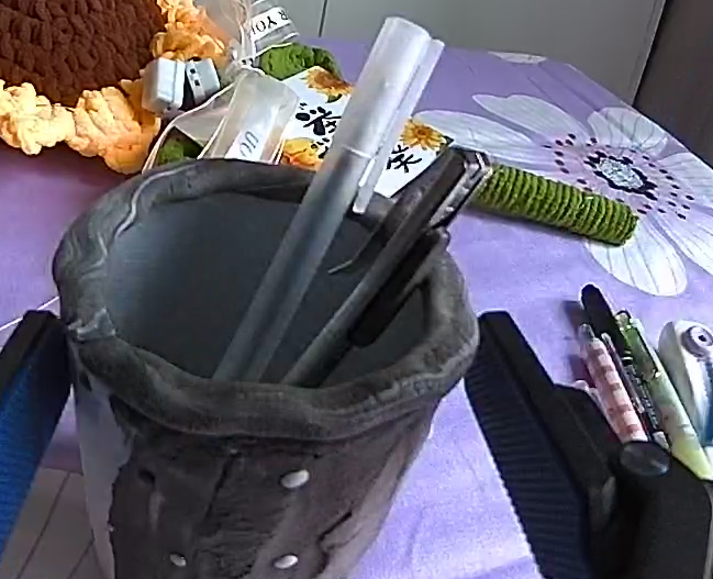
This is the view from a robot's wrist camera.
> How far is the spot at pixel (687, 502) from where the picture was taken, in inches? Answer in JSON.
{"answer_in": 2.9}
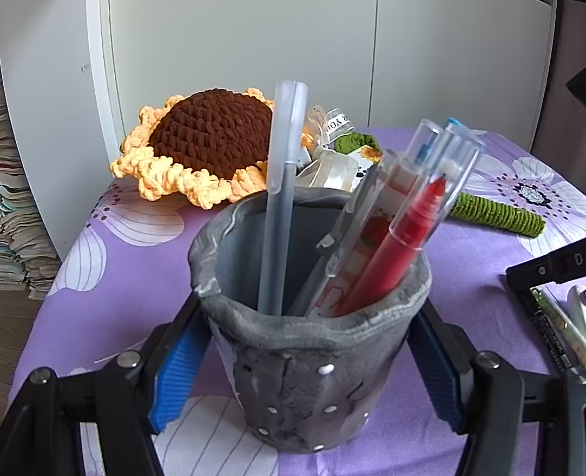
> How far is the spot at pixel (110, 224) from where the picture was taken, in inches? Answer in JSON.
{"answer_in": 10.7}
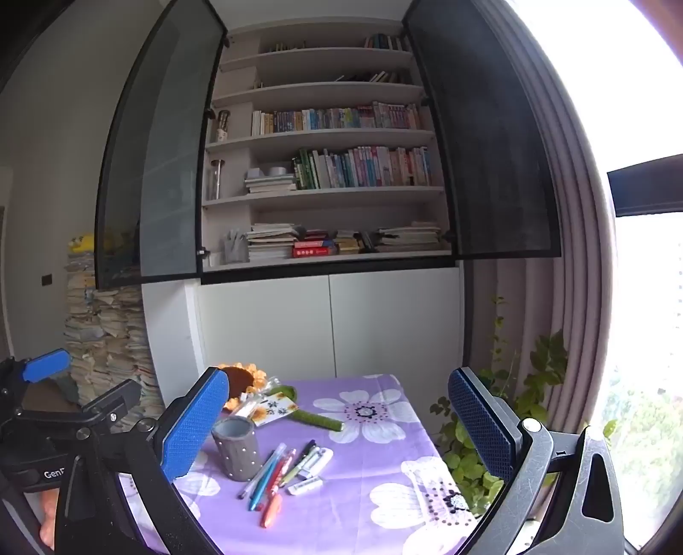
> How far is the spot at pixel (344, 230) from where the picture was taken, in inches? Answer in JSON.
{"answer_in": 45.1}
